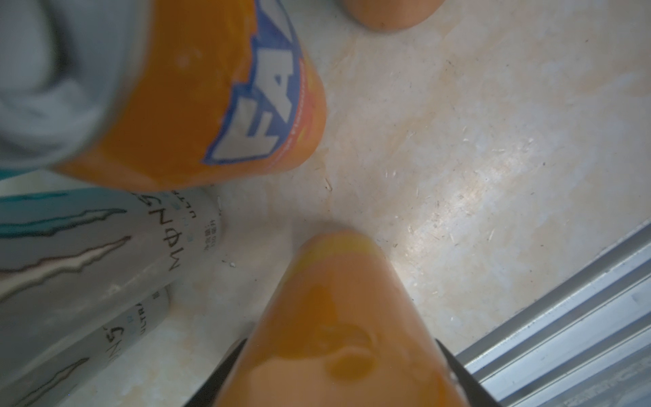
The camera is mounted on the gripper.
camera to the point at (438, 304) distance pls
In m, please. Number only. 0.154
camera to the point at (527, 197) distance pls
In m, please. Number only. 0.133
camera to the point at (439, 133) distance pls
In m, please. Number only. 0.129
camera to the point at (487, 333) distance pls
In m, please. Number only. 0.156
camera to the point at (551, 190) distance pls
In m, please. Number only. 0.130
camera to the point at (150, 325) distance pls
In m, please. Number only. 0.162
